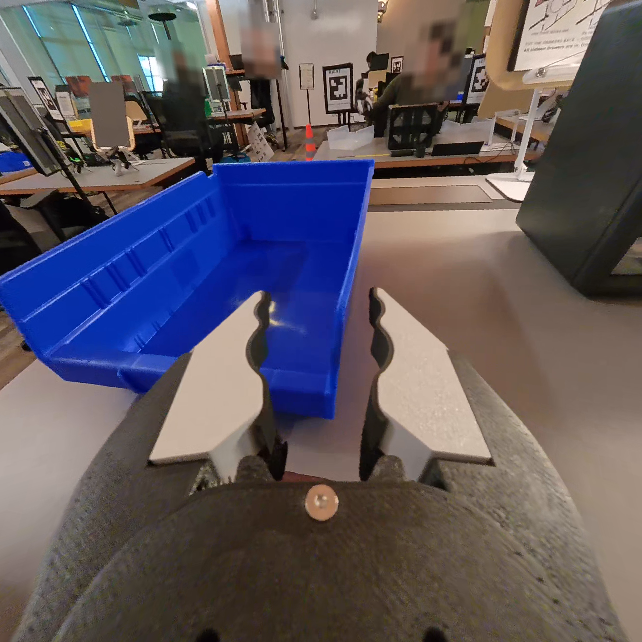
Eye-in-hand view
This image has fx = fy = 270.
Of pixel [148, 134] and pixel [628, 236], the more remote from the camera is pixel [148, 134].
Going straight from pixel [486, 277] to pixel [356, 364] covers 7.7 inches.
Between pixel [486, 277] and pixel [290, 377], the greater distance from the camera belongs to pixel [486, 277].
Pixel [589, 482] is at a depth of 6.0 inches.
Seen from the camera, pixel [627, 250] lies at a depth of 8.9 inches.
